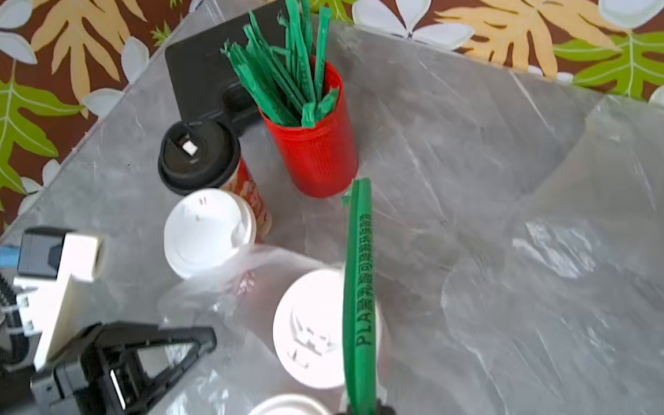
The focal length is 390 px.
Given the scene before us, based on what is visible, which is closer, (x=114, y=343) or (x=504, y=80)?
(x=114, y=343)

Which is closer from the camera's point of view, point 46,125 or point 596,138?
point 596,138

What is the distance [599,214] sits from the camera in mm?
431

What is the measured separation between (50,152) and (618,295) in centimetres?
90.3

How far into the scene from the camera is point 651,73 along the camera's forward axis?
53.7 centimetres

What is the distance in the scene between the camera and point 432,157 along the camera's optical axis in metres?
0.574

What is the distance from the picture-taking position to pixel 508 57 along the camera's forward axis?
635 millimetres

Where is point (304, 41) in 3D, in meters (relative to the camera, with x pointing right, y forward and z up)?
(-0.031, 0.459, 0.180)

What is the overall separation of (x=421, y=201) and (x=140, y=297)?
414mm

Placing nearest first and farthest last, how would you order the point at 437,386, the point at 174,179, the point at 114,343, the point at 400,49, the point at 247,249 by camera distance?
the point at 114,343
the point at 247,249
the point at 174,179
the point at 437,386
the point at 400,49

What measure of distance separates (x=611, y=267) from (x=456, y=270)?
0.168 m

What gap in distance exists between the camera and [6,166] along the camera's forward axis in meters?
0.661

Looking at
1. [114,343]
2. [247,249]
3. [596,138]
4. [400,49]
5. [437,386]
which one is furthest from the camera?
[400,49]

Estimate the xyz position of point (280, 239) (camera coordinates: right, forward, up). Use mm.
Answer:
(-72, 559, -43)

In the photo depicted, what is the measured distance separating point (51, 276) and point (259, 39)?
0.963 feet

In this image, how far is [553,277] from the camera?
1.553 feet

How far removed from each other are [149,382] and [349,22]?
661 mm

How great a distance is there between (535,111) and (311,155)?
0.354 m

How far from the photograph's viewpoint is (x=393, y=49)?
2.220 feet

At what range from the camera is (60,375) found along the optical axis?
249 mm

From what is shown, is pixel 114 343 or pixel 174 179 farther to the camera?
pixel 174 179

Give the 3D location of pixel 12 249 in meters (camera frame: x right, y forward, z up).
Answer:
(-0.218, 0.275, -0.027)

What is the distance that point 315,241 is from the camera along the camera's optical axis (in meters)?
0.548
